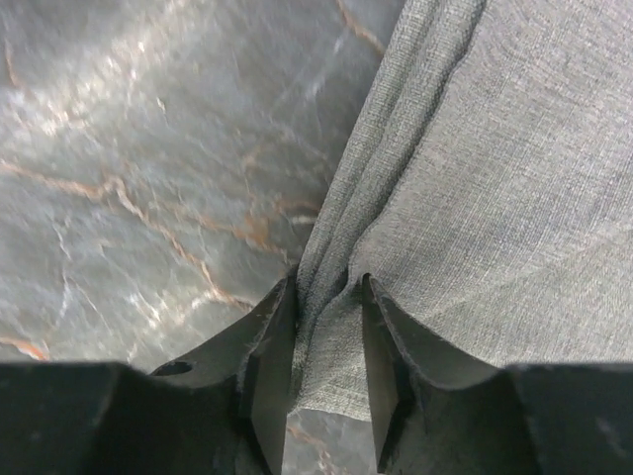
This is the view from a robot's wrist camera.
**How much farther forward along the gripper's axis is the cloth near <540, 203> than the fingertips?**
2.7 cm

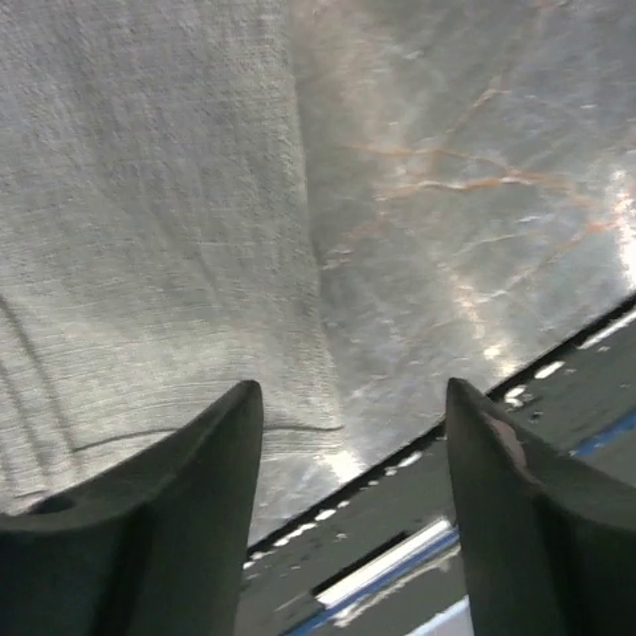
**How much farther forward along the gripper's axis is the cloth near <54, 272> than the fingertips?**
2.5 cm

